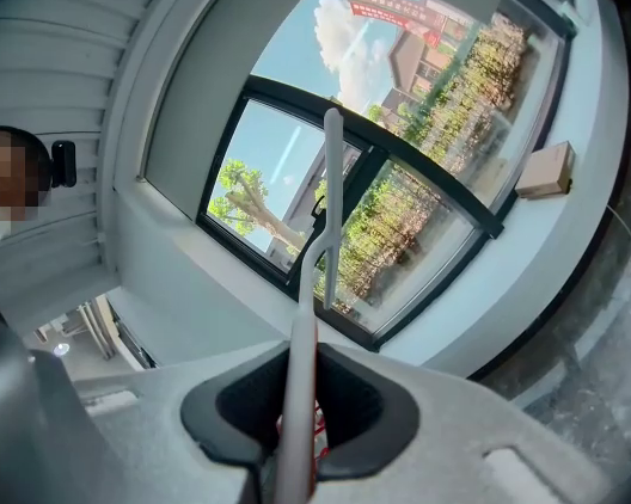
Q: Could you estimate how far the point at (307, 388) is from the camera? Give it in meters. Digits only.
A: 0.076
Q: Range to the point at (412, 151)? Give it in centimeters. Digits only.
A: 61.9
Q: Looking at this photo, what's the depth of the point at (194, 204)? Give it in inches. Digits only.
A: 37.5
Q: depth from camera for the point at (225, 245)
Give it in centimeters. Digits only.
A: 101.6
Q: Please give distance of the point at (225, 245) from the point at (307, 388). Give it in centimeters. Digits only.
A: 108.9
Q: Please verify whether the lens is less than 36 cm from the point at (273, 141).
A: No
